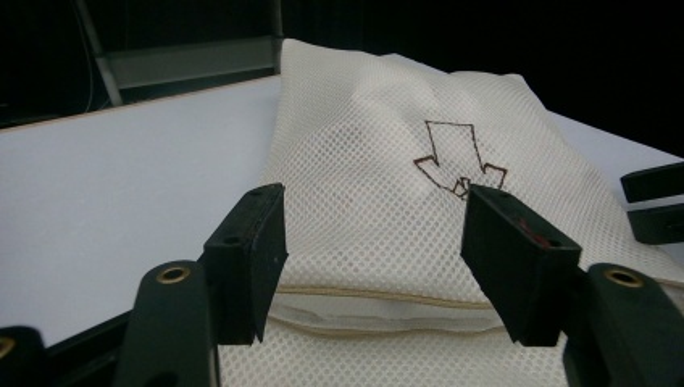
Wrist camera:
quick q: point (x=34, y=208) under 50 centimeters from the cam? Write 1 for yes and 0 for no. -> 1
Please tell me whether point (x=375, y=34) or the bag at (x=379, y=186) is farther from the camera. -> point (x=375, y=34)
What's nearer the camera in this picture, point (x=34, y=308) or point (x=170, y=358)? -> point (x=170, y=358)
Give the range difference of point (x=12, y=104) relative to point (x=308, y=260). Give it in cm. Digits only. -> 130.9
